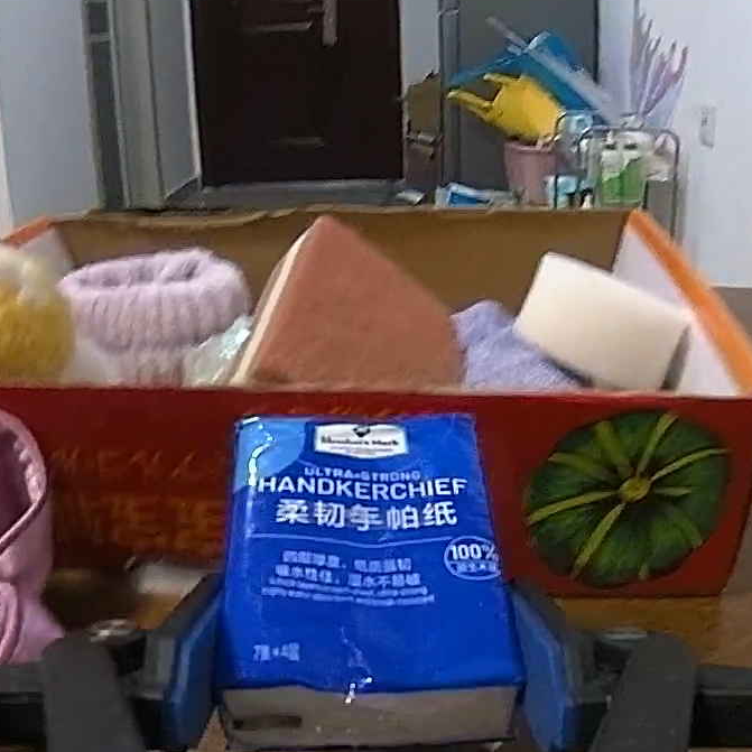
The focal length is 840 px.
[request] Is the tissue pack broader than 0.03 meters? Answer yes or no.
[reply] Yes.
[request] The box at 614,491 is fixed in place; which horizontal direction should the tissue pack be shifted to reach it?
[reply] Right.
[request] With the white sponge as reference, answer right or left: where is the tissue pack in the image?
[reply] Left.
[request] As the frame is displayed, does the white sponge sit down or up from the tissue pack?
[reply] Up.
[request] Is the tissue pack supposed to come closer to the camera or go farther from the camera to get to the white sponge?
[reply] Farther.
